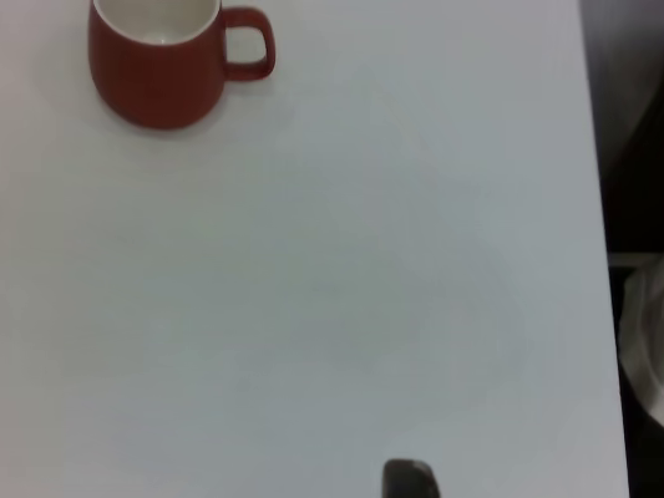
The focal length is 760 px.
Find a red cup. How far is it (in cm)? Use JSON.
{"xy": [160, 67], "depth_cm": 47.5}
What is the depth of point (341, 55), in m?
0.573
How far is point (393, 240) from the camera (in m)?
0.517
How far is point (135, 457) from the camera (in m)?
0.438
